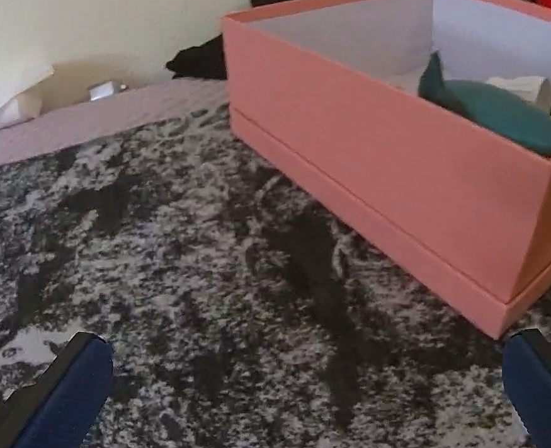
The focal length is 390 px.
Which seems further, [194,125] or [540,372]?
[194,125]

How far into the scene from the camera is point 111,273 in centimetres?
32.8

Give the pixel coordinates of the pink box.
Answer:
[412, 172]

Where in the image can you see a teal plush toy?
[494, 113]

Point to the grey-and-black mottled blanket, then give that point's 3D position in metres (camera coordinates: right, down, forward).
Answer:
(198, 273), at (-0.059, 0.038, 0.322)

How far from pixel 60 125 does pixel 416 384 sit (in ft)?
1.81

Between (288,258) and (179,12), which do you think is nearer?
(288,258)

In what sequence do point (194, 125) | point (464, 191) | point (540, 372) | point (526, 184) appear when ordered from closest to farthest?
point (540, 372) → point (526, 184) → point (464, 191) → point (194, 125)

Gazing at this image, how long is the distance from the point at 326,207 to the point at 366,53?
228mm

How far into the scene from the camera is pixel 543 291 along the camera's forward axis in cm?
25.3

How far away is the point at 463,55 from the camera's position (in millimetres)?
468

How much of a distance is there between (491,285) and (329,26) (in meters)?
0.33

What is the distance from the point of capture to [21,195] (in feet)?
1.39

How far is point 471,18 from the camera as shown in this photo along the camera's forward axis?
43.5 centimetres

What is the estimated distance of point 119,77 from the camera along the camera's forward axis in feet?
2.09

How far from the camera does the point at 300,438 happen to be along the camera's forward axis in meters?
0.21

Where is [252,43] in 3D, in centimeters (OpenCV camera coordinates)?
(-2.0, -14.8, 33.0)

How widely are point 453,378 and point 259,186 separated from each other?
0.24 m

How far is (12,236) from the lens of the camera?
14.68 inches

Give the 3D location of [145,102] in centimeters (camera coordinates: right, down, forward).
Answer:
(-18.4, -16.7, 56.2)
